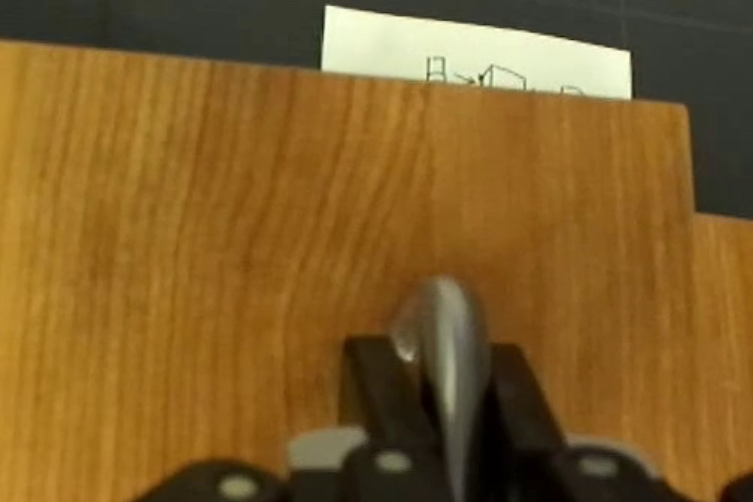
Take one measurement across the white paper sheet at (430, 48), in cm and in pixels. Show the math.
Real span ~ 18.2 cm
Opposite edges: (322, 37), (629, 71)
Span in the image = sqrt((629 - 322)**2 + (71 - 37)**2) = 309 px
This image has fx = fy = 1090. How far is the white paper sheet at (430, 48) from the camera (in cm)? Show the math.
Distance from the camera = focal length * real span / span in the image = 1090 * 18.2 / 309 = 64.2 cm
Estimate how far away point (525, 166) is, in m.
0.229
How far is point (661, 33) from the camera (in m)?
0.651
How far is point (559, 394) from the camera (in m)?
0.228
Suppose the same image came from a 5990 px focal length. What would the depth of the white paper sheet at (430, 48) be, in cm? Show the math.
Distance from the camera = focal length * real span / span in the image = 5990 * 18.2 / 309 = 352.8 cm
